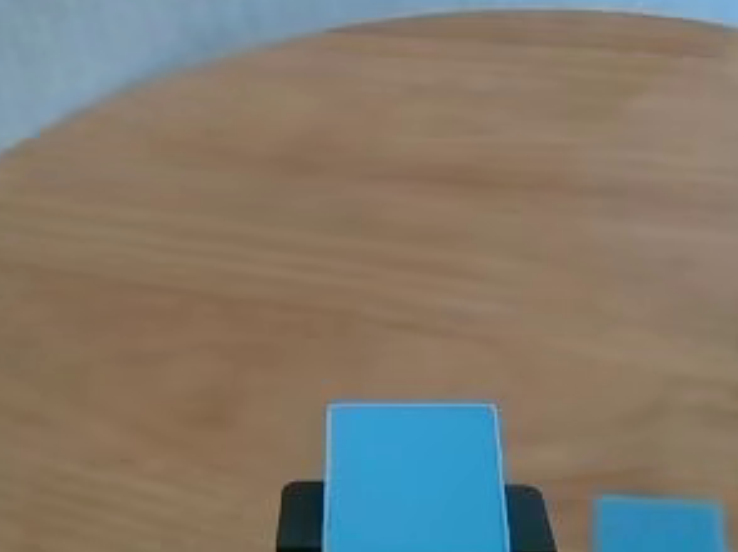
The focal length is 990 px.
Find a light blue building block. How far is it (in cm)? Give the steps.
Position in the image: (415, 503)
Edges: (325, 515), (505, 515)
Size in pixels = 505 − 325 = 180 px
Actual size ≈ 3.0 cm
Depth = focal length × actual size ÷ size in pixels = 990 × 3.0 ÷ 180 = 16.5 cm
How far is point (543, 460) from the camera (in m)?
0.32
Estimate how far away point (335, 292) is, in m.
0.39
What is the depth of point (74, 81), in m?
0.49
